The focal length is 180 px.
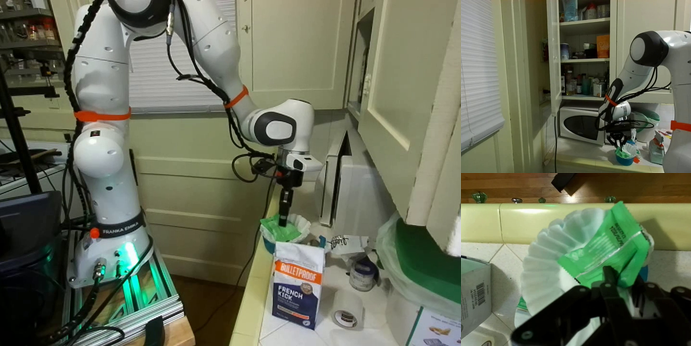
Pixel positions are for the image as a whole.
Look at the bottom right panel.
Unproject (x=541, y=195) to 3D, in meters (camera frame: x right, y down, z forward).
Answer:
(-0.219, -0.409, 1.139)

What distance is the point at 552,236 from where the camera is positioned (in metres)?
0.174

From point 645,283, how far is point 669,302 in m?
0.031

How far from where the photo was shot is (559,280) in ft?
0.686

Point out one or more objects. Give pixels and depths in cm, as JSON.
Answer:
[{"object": "green packet", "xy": [608, 247], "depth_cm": 15.8}, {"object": "white bowl", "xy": [539, 274], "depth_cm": 19.6}]

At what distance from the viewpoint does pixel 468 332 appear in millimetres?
250

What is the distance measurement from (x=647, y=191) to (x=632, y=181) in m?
0.108

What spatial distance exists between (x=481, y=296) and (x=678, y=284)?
271mm

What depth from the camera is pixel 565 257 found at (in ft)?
0.600

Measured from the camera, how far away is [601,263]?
166mm

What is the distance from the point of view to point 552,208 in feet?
0.751

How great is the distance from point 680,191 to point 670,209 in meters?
0.957

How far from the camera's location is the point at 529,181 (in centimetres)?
113.0

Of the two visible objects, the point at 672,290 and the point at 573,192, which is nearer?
the point at 672,290

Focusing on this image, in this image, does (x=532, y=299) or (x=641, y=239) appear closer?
(x=641, y=239)

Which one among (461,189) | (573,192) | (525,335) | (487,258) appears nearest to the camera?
(525,335)

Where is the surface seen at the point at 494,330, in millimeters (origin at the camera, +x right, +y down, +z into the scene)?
(-139, 122, 309)

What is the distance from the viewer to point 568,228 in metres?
0.168
